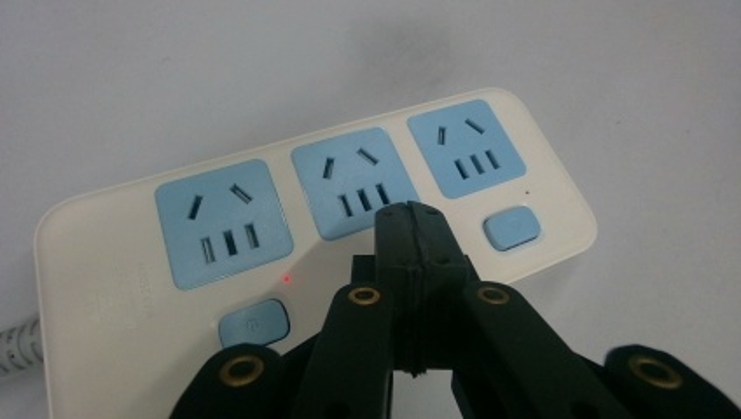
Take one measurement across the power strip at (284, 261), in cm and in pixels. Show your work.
Actual size ≈ 16.4 cm
Opposite edges: (42, 328), (571, 182)
Size in the image = √((571 − 42)² + (328 − 182)²) = 549 px
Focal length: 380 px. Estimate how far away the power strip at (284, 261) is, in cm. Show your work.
Distance from the camera = focal length × actual size ÷ size in the image = 380 × 16.4 ÷ 549 = 11.4 cm
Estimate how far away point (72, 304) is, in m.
0.099
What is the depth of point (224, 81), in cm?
16.7
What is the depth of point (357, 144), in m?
0.127
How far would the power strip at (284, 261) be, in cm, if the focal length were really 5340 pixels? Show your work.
Distance from the camera = focal length × actual size ÷ size in the image = 5340 × 16.4 ÷ 549 = 159.5 cm
